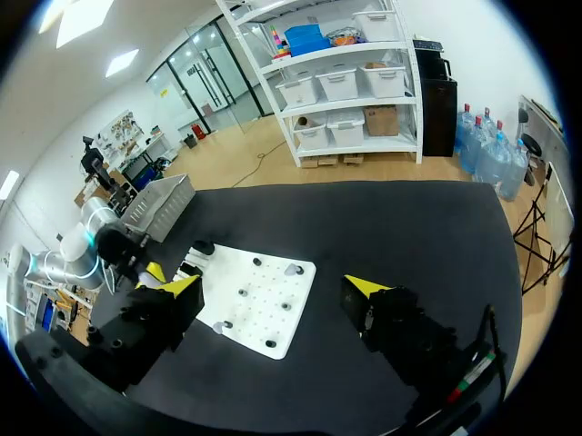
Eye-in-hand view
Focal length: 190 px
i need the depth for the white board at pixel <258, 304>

around 27.3 cm

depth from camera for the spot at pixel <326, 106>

around 124.4 cm

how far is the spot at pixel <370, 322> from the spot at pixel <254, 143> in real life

around 280.4 cm

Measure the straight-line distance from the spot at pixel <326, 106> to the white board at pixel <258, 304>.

around 139.3 cm

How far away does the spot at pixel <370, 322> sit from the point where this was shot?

around 6.6 cm

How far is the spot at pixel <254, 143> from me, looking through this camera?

around 263.9 cm

